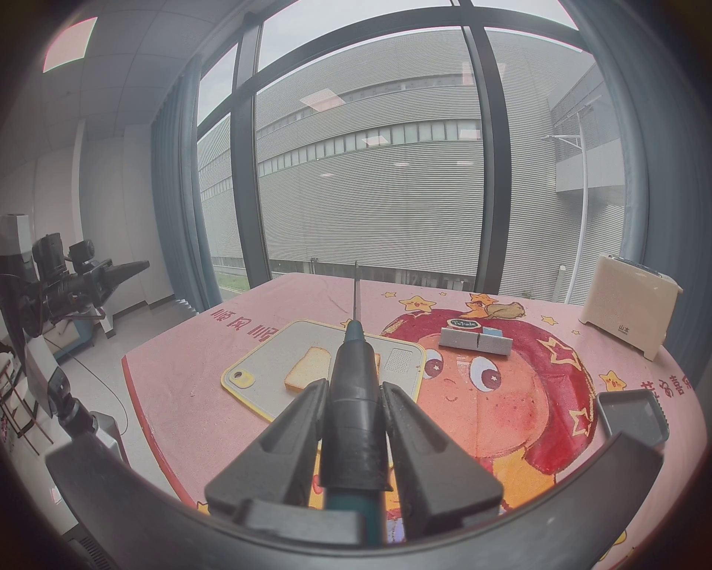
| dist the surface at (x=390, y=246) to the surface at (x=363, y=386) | 0.95 m. |
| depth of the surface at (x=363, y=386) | 0.07 m. |
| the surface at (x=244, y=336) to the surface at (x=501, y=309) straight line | 0.55 m. |
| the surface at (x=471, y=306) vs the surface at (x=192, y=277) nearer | The surface at (x=471, y=306). |
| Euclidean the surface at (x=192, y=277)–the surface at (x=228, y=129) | 1.33 m. |
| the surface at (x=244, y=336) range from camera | 0.34 m. |
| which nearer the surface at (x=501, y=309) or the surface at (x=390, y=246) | The surface at (x=501, y=309). |
